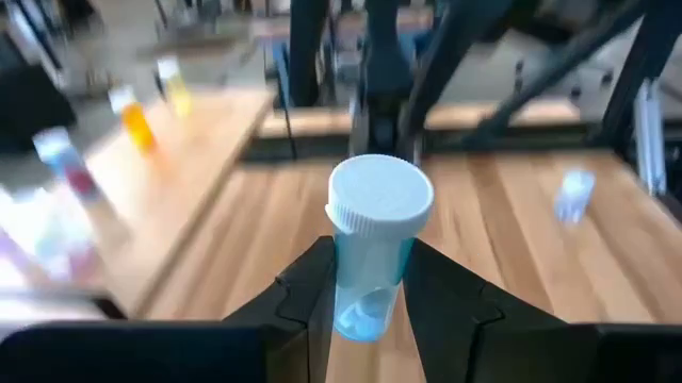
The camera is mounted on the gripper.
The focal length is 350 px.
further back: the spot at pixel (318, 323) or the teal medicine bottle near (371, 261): teal medicine bottle near (371, 261)
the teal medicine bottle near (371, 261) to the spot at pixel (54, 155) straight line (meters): 0.347
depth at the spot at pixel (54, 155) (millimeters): 308
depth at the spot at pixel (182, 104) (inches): 19.2
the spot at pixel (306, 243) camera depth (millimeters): 465
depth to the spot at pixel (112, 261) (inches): 10.7
